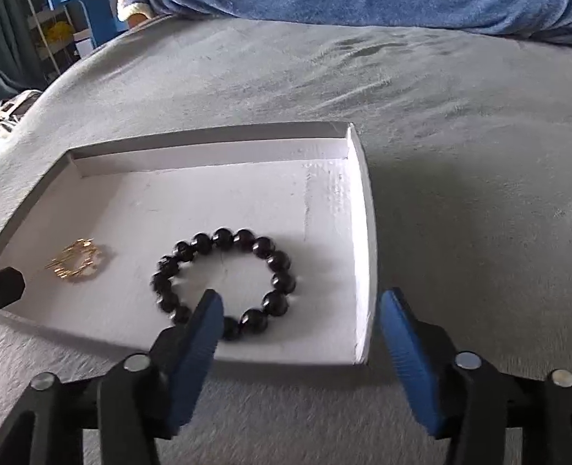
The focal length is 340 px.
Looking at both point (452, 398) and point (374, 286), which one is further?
point (374, 286)

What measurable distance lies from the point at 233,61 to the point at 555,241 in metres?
0.504

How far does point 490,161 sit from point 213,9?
829mm

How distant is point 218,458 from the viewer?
13.5 cm

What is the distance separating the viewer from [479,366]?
0.069 m

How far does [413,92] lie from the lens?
365 millimetres

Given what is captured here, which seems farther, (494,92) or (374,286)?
(494,92)

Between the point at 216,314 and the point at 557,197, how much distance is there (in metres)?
0.281

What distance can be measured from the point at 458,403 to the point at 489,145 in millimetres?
293

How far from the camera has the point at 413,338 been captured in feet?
0.278

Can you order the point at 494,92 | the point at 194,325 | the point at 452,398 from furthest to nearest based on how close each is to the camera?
the point at 494,92 > the point at 194,325 > the point at 452,398

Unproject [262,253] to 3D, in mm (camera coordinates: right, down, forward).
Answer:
(-14, 13, 206)

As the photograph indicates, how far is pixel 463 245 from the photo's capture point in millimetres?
204

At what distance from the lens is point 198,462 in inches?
5.26

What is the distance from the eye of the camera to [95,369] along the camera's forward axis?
17.1 centimetres

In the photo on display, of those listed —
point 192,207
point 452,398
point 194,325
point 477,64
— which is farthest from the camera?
point 477,64

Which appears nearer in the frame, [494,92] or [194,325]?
[194,325]

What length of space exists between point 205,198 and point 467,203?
20.3cm

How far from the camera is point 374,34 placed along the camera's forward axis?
0.565 m

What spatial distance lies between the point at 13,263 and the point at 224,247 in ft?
0.652

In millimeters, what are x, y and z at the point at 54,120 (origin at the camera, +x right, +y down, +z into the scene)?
(-384, -176, 440)

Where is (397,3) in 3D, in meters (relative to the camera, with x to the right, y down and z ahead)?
(0.256, -0.532, 0.627)

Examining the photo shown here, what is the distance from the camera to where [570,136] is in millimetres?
277
